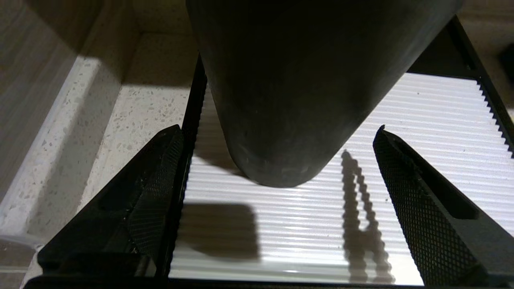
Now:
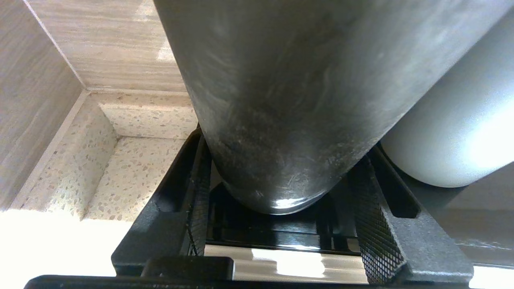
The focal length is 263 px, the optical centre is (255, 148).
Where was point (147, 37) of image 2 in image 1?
out of view
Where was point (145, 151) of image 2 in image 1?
[164, 42]
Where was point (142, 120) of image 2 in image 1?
[162, 13]
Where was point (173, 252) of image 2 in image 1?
on the gripper
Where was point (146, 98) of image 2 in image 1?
out of view
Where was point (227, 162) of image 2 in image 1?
on the gripper
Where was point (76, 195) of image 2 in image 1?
[118, 61]
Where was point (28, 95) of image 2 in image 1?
out of view
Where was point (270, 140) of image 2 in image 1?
on the gripper
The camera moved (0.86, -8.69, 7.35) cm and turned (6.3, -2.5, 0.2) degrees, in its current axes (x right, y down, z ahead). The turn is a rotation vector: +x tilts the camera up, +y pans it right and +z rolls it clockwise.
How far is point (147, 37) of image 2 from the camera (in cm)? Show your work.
In image 1: out of view, so can't triangulate
Depth ≈ 17.5 cm
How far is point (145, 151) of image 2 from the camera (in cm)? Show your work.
In image 1: (164, 42)
Lens distortion: small
Without the rotation = (164, 42) rotated by (-6.3, 2.5, -0.2) degrees = (179, 76)
Shift in y = 76 - 151 = -75 px
Pixels from centre = 76 - 148 = -72 px
Depth = (focal length * move down - pixels from centre * move ahead) / shift = (263 * (-8.69) - (-72) * 7.35) / (-75) = (-2285.47 - (-529.2)) / (-75) = -1756.27 / (-75) = 23.4 cm
